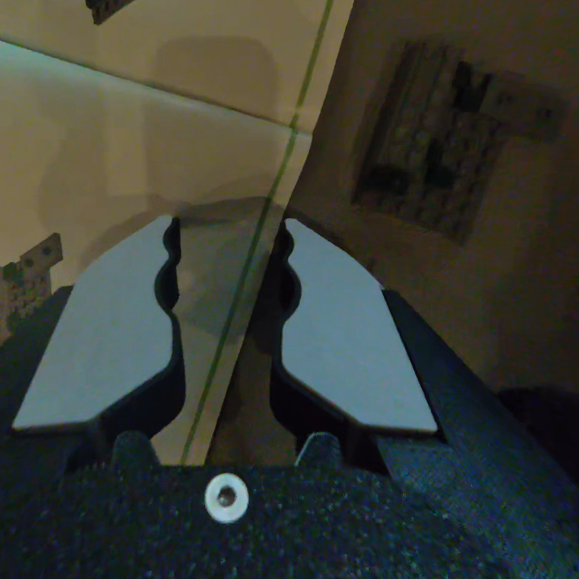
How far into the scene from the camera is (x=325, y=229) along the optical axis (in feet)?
0.491

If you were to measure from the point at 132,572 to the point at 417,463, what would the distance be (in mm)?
44

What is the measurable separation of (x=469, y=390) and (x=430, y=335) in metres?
0.014

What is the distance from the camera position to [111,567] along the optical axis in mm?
44

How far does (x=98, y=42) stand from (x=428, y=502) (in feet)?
0.536

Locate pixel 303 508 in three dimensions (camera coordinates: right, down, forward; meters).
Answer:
(0.001, 0.028, 0.053)

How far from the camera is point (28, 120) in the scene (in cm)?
11.9

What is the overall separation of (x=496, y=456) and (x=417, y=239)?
103mm

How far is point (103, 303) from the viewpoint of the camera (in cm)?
8.1

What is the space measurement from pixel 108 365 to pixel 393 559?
0.054 metres

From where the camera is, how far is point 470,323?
167 mm

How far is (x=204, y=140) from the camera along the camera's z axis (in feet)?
0.430

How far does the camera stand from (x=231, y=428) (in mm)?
157

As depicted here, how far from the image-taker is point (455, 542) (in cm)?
5.3

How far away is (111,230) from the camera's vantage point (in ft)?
0.436

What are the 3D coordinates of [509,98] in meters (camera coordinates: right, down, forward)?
(0.083, -0.076, 0.148)

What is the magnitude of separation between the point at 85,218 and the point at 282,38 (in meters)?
0.105

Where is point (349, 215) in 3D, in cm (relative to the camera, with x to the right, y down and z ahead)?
(2.3, -3.1, 15.1)
